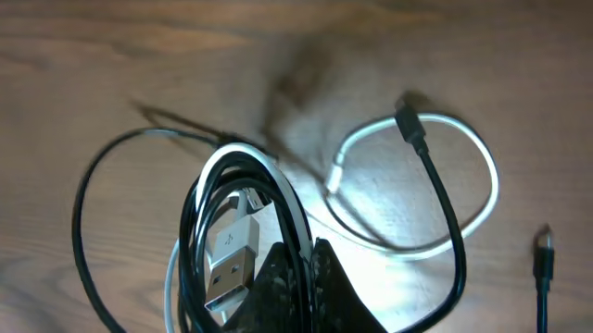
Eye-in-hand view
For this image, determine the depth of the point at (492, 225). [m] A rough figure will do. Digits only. 0.18
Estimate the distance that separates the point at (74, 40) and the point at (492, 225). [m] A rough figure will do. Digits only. 0.31
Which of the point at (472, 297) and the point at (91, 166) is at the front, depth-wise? point at (472, 297)
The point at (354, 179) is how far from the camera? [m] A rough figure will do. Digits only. 0.20
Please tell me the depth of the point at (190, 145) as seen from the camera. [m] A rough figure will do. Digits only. 0.22
